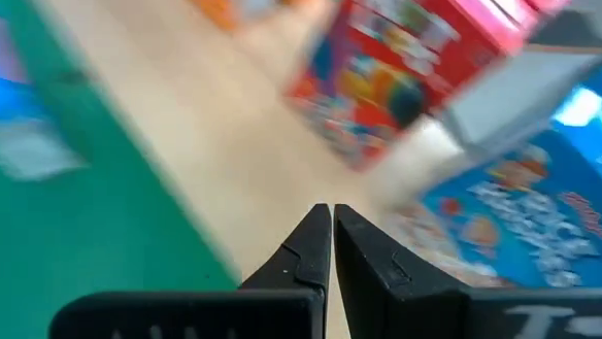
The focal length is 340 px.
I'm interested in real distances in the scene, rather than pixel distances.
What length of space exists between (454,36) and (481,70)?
0.058ft

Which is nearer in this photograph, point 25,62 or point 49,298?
point 49,298

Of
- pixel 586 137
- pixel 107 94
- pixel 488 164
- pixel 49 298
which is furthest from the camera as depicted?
pixel 107 94

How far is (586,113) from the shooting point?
0.12 meters

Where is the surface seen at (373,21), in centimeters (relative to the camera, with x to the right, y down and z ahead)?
(3.2, -6.6, 14.6)

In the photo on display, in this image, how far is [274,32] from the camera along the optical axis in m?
0.25

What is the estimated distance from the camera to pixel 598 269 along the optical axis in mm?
122

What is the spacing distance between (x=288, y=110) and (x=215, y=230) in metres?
0.09

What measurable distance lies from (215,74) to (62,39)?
0.09 meters

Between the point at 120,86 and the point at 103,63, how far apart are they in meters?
0.02

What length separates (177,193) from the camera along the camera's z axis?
0.589ft

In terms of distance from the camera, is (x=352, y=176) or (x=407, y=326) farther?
(x=352, y=176)

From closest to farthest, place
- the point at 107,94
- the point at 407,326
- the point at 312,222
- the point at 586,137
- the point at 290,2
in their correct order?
1. the point at 407,326
2. the point at 312,222
3. the point at 586,137
4. the point at 107,94
5. the point at 290,2

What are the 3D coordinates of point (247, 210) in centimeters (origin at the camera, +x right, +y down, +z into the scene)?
(-2.9, 2.3, 18.8)

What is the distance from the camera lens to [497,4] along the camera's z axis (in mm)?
125

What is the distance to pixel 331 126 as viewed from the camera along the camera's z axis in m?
0.21

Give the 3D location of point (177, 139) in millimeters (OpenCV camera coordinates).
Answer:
(-70, -17, 191)

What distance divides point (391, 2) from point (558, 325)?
0.13 meters

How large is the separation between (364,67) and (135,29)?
147 mm

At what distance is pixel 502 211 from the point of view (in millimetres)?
140

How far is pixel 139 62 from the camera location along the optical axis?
0.663 ft

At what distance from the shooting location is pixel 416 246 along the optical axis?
0.19 metres

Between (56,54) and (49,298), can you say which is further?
(56,54)
